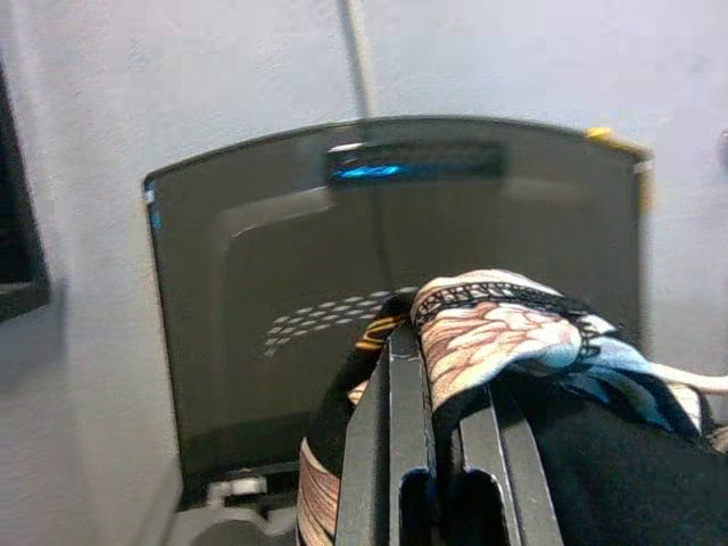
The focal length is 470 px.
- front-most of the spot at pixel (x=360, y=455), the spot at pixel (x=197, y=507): the spot at pixel (x=360, y=455)
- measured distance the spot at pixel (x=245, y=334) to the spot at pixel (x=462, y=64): 0.456 meters
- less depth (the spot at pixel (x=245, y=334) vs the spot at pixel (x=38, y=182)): the spot at pixel (x=245, y=334)
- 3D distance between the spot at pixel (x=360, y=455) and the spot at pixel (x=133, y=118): 0.630 meters
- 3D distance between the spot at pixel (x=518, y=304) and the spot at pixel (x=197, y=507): 0.401 meters
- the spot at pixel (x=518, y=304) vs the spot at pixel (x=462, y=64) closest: the spot at pixel (x=518, y=304)
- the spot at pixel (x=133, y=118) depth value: 0.582 meters
